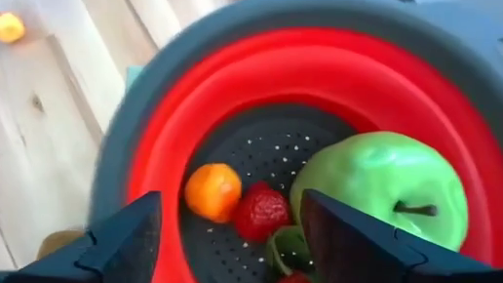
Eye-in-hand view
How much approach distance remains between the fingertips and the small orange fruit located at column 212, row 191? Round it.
6 cm
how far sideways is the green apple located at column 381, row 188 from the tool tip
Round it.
6 cm to the right
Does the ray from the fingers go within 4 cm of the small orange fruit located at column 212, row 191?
yep
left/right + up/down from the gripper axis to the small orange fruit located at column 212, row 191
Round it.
1 cm to the left and 2 cm down
